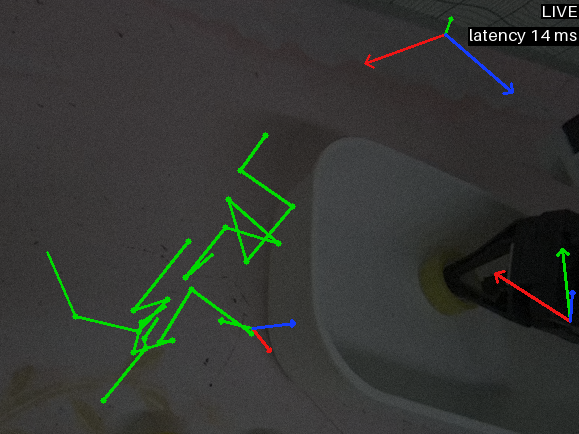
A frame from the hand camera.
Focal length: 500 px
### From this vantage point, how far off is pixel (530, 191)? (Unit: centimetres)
~60.4 centimeters

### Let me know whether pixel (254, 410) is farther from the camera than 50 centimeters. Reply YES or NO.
NO

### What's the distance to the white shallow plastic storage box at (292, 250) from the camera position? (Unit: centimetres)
~33.6 centimeters

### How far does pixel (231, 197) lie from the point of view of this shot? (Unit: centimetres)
~37.7 centimeters

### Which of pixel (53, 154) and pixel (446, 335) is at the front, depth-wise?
pixel (53, 154)

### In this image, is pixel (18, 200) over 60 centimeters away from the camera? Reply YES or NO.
NO

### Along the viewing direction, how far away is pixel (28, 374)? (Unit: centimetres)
~24.5 centimeters

